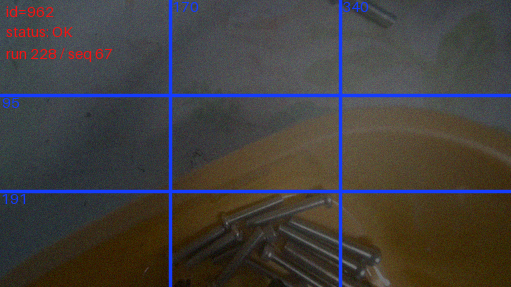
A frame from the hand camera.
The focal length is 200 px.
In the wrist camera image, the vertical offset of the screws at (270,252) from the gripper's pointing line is 1.0cm up.
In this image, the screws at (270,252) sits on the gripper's right.
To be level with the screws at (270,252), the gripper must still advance 0.8cm.
